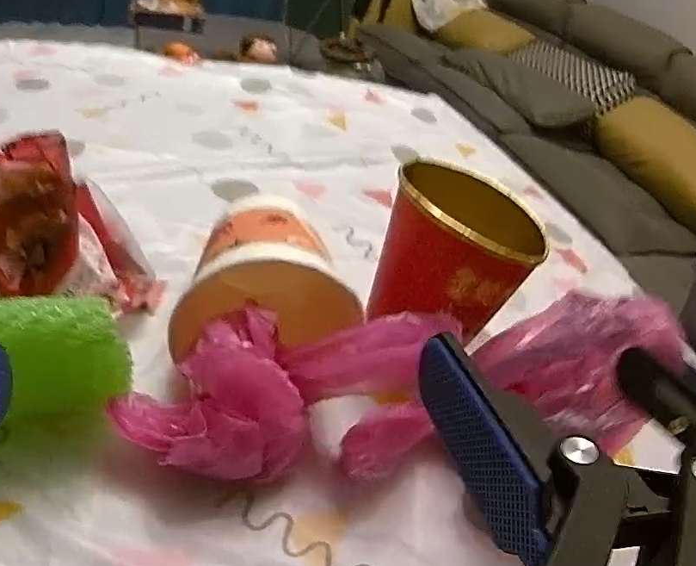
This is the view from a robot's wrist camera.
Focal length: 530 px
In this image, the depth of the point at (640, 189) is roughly 1.586 m.
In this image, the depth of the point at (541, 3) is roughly 2.281 m.
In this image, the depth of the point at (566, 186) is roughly 1.412 m.
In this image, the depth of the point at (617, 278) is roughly 0.400 m.
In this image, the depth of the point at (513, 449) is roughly 0.086 m.
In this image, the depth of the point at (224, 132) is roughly 0.393 m.
